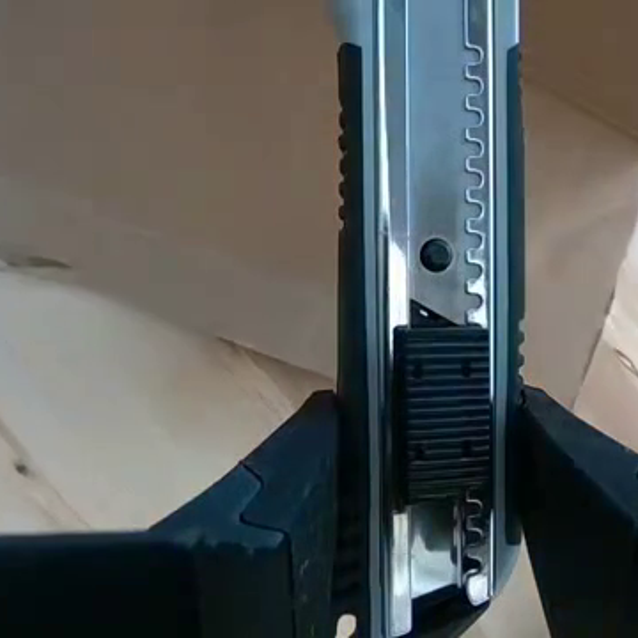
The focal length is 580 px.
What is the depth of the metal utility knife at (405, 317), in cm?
9.6
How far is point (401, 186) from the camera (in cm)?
9.2
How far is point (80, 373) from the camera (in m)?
0.216
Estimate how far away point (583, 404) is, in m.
0.270
